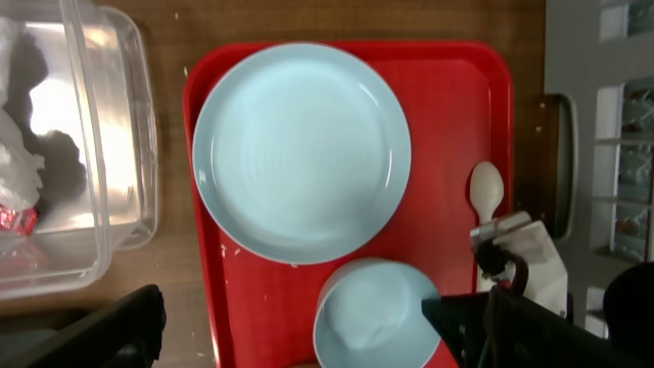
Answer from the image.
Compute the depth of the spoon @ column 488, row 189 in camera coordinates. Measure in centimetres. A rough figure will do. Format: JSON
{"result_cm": 33}

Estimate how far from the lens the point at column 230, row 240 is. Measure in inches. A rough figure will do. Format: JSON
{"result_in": 12}

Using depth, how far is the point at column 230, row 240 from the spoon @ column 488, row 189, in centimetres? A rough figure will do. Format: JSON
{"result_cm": 25}

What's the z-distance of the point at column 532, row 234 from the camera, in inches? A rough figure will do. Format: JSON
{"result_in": 9}

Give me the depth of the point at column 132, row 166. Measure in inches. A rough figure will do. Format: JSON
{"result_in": 11}

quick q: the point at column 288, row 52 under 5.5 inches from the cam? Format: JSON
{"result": false}

